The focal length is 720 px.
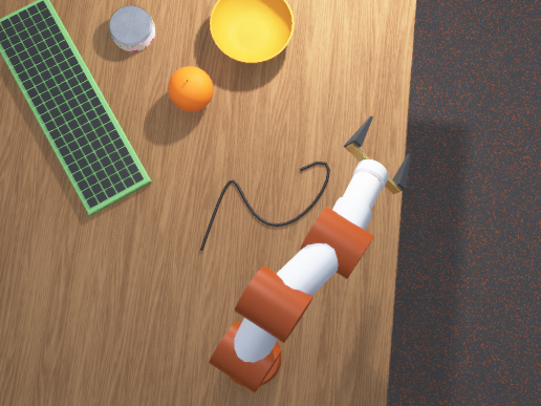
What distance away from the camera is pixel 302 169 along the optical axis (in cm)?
137.9

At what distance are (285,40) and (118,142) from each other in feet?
1.225

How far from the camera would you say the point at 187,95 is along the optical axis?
135.1 cm

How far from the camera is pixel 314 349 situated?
1.309m

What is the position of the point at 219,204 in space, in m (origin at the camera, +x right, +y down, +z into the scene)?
(-0.095, 0.002, 1.373)

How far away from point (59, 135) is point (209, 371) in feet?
1.723

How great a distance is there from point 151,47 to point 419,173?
3.244 ft

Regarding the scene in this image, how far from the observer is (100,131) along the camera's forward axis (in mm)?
1400

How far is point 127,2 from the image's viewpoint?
1475 mm

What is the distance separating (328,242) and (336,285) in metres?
0.279

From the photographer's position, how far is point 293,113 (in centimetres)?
141.0

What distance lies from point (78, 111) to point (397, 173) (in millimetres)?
621

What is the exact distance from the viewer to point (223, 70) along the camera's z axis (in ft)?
4.708

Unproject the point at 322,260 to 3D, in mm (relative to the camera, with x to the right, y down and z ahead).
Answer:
(76, 85, 1062)

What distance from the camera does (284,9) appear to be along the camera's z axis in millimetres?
1421

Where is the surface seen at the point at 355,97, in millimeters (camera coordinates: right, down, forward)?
(167, -207, 1412)

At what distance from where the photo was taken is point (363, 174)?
1157 millimetres

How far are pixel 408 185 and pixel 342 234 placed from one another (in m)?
1.107
